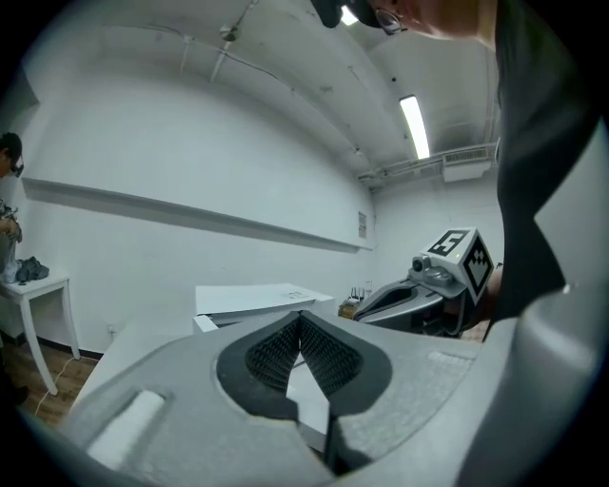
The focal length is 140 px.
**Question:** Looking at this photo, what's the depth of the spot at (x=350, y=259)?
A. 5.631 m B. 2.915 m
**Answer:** B. 2.915 m

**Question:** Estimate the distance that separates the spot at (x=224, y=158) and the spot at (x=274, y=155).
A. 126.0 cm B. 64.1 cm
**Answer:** B. 64.1 cm

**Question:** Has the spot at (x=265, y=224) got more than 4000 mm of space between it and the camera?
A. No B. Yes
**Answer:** A. No

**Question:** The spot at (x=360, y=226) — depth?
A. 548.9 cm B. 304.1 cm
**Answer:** B. 304.1 cm

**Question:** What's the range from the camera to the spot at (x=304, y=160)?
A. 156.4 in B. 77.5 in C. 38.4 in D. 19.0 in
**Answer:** B. 77.5 in

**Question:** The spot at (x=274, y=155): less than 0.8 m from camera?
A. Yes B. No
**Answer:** B. No

